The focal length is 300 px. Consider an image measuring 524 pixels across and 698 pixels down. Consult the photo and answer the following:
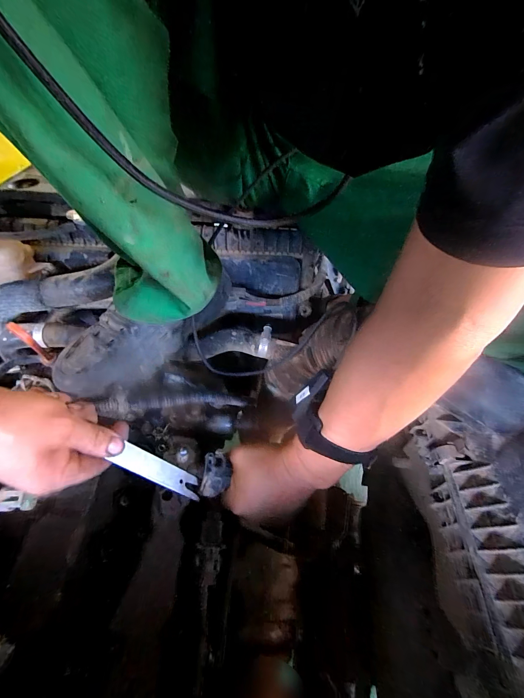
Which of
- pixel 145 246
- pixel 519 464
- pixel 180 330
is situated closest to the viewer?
pixel 145 246

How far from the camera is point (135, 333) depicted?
1.176 feet

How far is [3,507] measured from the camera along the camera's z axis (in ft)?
0.80

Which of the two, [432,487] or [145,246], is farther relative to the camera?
[432,487]

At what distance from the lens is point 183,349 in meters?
0.43

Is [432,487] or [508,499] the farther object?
[432,487]

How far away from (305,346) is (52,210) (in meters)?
0.48

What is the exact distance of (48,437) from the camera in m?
0.23

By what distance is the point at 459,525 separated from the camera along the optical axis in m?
0.26

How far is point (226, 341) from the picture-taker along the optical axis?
44.4 centimetres

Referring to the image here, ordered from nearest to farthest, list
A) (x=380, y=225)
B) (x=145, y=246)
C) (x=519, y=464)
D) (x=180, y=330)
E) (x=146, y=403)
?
(x=145, y=246) → (x=519, y=464) → (x=380, y=225) → (x=146, y=403) → (x=180, y=330)

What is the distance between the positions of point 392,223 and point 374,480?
1.212 feet

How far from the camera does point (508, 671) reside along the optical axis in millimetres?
205

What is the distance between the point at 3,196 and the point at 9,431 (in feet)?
1.58

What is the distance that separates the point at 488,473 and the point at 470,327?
0.523ft

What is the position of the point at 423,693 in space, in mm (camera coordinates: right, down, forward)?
(173, 368, 316)

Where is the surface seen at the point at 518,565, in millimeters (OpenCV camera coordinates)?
(185, 156, 214)

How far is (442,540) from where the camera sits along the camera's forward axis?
289mm

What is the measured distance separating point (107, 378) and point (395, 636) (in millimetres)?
469

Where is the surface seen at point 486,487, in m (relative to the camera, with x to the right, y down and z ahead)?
(0.188, 0.116, 0.248)

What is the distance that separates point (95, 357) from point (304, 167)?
1.028ft

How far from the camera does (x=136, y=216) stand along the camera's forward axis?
197 mm

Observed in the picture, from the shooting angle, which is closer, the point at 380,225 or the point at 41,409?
the point at 41,409
